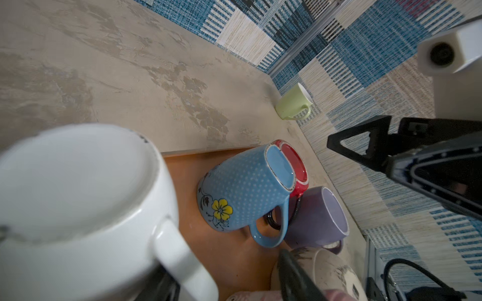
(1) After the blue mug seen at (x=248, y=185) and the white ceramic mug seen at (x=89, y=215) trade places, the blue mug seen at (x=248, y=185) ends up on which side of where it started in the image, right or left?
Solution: left
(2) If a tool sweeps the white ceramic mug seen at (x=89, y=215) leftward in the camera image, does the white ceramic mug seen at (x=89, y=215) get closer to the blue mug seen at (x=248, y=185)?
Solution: no
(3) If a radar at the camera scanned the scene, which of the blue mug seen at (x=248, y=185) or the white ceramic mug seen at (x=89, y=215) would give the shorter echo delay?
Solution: the white ceramic mug
